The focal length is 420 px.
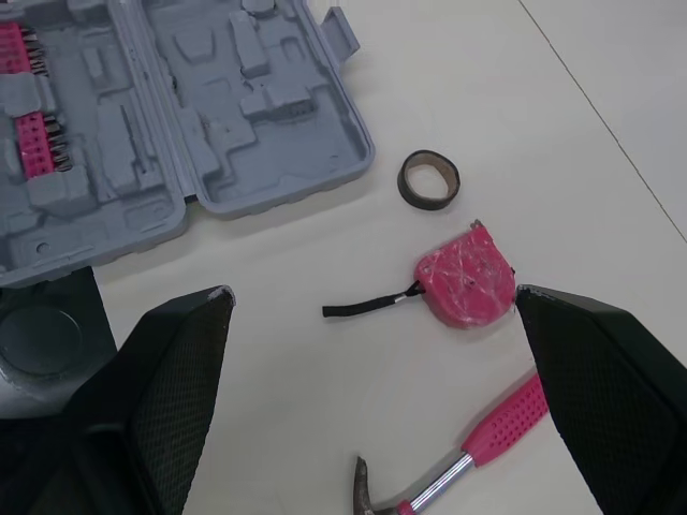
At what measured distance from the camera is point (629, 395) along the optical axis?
0.064 metres

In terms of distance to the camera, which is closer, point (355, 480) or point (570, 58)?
point (355, 480)

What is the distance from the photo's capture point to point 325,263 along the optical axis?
0.265m

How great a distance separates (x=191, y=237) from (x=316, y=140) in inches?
4.04

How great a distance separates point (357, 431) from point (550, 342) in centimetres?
17.3

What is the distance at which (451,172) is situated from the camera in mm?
286

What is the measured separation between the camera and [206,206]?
0.811 ft

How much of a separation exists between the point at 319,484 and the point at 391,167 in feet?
0.658

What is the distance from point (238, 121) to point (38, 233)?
5.42 inches

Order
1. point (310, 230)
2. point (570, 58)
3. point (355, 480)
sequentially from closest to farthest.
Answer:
point (355, 480) → point (310, 230) → point (570, 58)

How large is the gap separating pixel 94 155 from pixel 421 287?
8.69 inches

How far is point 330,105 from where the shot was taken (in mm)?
290

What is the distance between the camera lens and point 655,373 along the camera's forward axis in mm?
62

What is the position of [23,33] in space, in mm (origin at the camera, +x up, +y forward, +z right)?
(151, 277, -212)

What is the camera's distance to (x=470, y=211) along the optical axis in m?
0.289

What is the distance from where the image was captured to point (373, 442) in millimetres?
237

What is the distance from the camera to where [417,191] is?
288mm

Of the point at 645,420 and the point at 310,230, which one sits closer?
the point at 645,420

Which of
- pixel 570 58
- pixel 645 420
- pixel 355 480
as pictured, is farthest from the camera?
pixel 570 58

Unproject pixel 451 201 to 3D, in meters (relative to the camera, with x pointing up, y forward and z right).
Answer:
(0.040, 0.281, 0.072)

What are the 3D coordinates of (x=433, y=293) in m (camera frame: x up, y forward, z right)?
(-0.020, 0.259, 0.055)

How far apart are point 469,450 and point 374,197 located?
0.163m

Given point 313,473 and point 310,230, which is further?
point 310,230
